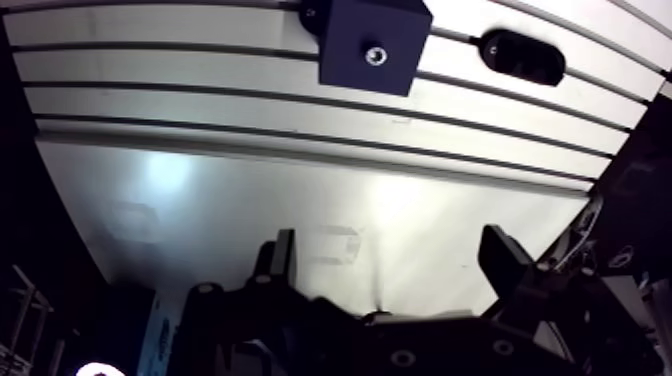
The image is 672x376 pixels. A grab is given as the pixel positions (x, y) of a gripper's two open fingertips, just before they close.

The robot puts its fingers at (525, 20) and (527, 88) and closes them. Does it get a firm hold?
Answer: Yes

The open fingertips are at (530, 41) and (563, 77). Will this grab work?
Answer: No

